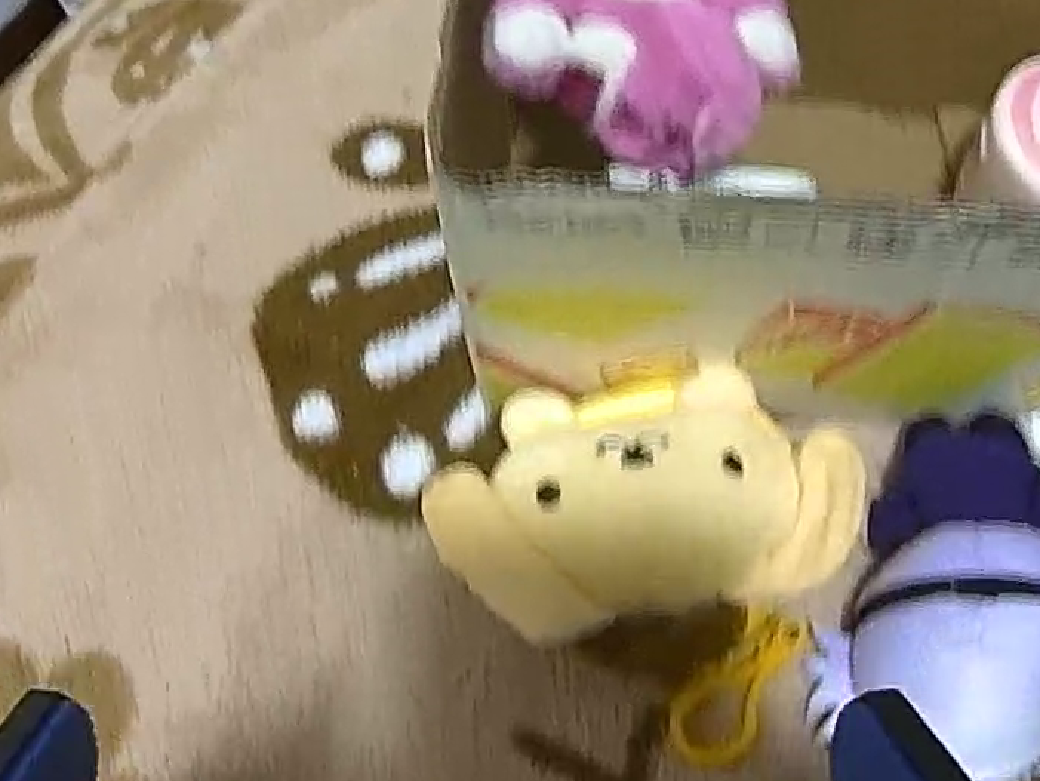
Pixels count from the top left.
Query: In the picture, would the yellow bear plush be moved right or left to get to the cardboard box at (867, 298)?
Result: right
Query: Compared with the pink plush toy, which side is the cardboard box at (867, 298) on in the image, left or right?
Result: right
Query: For reaching the yellow bear plush, does the cardboard box at (867, 298) go up or down in the picture?
Result: down
Query: With the cardboard box at (867, 298) as the reference, is the pink plush toy down or up on screen?
Result: up
